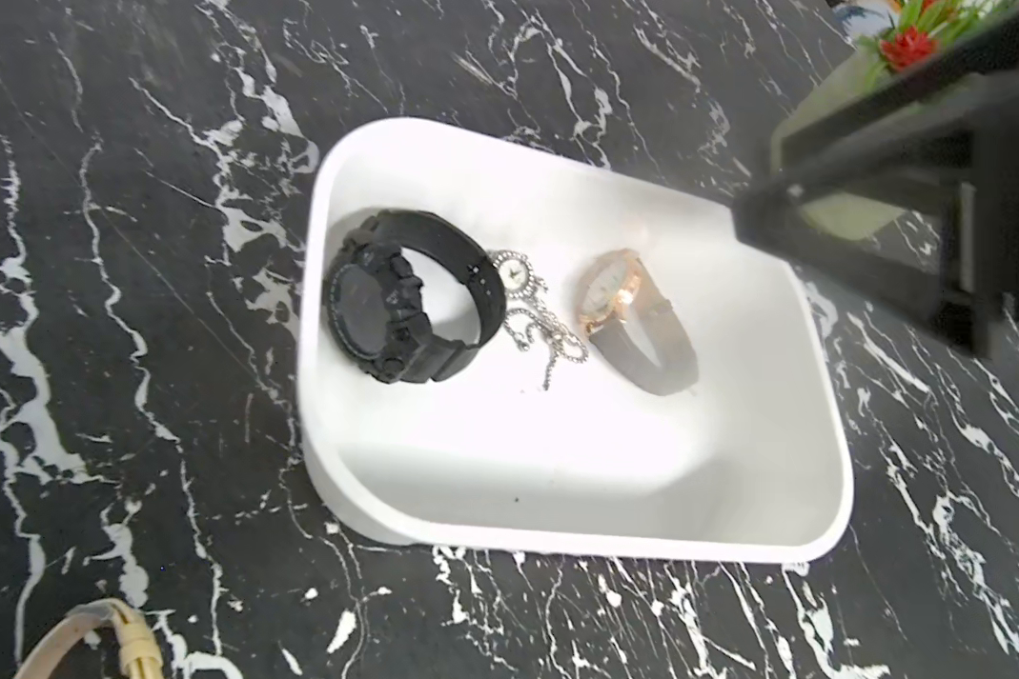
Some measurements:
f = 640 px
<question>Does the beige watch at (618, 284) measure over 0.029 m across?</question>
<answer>yes</answer>
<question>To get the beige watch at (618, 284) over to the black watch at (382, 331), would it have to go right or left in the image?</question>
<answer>left</answer>
